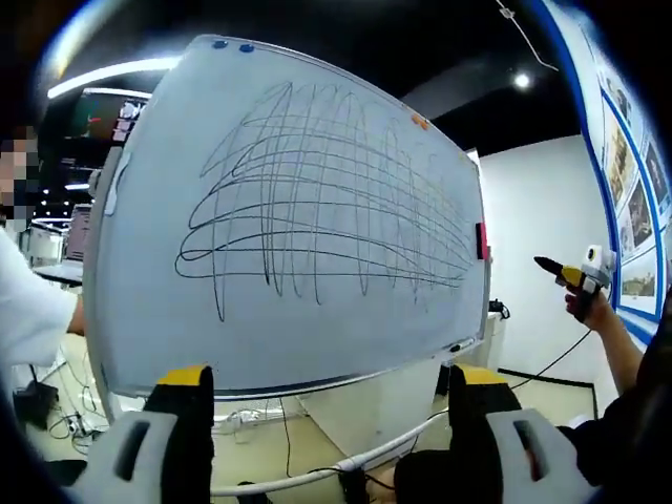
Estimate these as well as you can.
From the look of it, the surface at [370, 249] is 348 mm from the camera.
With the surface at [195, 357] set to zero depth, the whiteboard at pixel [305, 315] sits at 80 mm.
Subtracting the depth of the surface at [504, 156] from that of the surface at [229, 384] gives -1953 mm.
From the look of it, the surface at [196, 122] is 213 mm from the camera.
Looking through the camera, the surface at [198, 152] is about 218 mm away.
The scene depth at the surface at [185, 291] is 208 mm.
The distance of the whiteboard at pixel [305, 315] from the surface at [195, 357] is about 152 mm.
